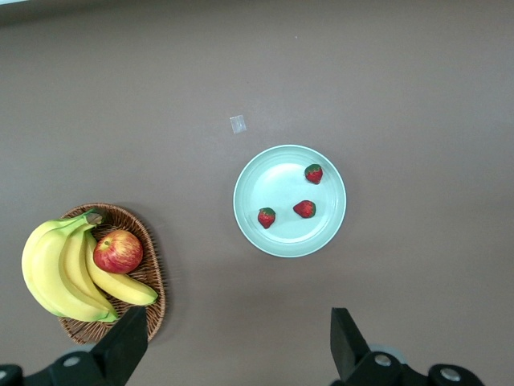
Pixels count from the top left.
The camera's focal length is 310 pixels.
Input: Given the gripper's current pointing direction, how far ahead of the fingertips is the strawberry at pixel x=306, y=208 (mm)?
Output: Approx. 375 millimetres.
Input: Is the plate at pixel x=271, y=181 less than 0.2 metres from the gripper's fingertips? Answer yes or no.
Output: no
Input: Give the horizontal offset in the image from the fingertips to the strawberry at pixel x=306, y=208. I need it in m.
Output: 0.090 metres right, approximately.
